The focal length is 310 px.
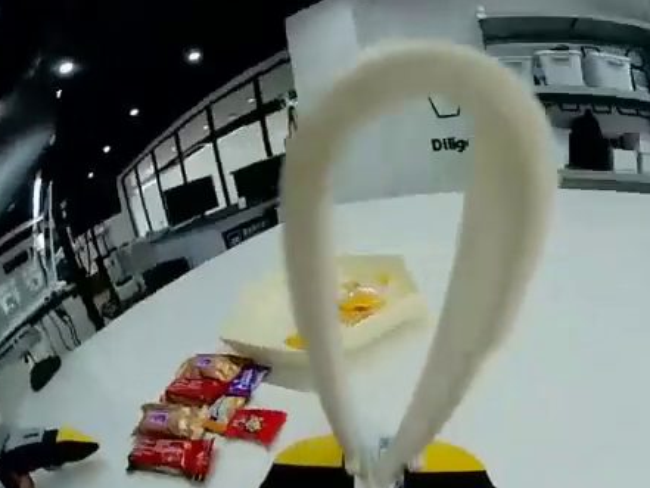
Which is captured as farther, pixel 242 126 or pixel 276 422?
pixel 242 126

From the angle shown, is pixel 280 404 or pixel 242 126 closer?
pixel 280 404

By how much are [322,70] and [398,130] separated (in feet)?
2.852

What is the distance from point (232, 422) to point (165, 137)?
5.575m

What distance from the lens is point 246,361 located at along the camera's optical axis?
0.879 ft

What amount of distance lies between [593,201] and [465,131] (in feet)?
6.310

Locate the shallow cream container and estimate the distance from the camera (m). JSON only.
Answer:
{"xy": [266, 322], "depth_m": 0.335}

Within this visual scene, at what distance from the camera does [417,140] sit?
2.476 m

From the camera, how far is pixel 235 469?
0.160 meters

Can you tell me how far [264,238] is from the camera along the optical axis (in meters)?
0.913

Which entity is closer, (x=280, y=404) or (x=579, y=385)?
(x=579, y=385)

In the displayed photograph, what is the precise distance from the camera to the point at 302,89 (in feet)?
8.443

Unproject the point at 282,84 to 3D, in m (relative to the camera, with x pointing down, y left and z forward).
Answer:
(-1.910, 0.565, 3.355)

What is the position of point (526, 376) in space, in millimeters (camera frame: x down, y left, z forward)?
(88, -138, 167)

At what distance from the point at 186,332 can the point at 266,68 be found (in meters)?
3.776

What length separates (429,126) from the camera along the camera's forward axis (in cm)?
238.6

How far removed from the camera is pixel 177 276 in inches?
96.12

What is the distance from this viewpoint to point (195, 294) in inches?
22.71
